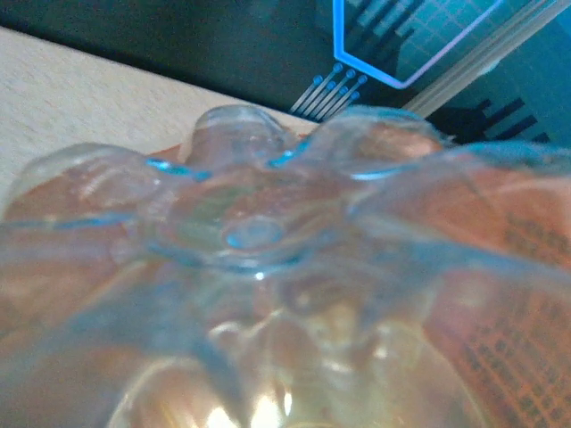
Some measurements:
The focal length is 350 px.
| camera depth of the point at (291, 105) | 71.3 cm |
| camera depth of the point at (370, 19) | 57.4 cm |
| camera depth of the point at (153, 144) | 47.2 cm |
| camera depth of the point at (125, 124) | 46.0 cm |
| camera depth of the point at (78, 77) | 45.2 cm |
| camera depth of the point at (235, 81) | 61.7 cm |
